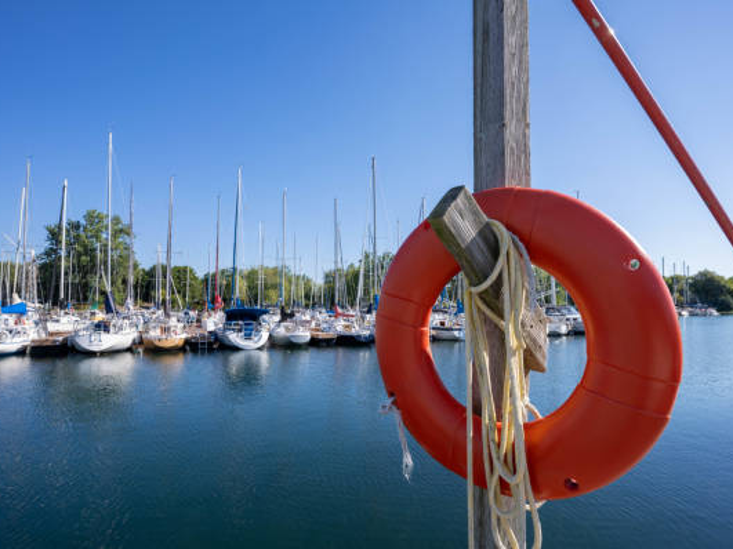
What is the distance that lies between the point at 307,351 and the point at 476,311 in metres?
18.8

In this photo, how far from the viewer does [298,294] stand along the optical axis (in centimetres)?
4623

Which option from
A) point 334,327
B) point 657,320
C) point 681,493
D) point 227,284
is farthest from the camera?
point 227,284

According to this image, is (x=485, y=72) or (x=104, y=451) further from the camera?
(x=104, y=451)

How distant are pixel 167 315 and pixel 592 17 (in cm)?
2333

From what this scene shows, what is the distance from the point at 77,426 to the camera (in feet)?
30.0

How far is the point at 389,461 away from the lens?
288 inches

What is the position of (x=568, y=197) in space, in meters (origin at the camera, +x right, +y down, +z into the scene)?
(0.61, -0.23, 1.25)

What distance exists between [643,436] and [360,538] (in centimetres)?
485

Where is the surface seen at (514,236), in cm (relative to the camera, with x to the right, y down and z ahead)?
(44, -11, 122)

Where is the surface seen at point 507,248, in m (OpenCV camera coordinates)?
(0.39, -0.07, 1.16)

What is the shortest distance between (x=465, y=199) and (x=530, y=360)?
60 cm

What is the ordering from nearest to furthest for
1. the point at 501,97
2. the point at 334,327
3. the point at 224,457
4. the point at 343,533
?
the point at 501,97 → the point at 343,533 → the point at 224,457 → the point at 334,327

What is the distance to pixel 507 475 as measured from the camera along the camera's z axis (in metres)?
1.17

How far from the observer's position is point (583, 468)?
3.95 feet

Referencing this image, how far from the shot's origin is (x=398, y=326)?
4.69 feet

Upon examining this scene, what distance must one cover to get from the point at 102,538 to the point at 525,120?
6.42 metres

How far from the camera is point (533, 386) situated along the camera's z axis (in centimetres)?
1237

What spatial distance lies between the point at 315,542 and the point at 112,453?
4776mm

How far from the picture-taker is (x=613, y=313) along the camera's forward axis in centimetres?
120

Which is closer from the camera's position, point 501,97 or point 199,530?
point 501,97

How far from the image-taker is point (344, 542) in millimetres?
5014
